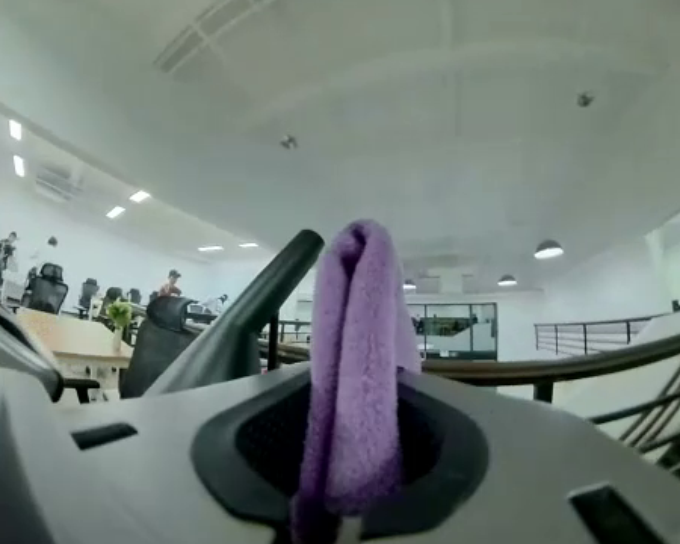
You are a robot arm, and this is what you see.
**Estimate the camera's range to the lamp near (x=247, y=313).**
0.23 metres

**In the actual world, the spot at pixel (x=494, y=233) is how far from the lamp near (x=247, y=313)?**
5.54 metres

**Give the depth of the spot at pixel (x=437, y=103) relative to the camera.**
2.06 metres

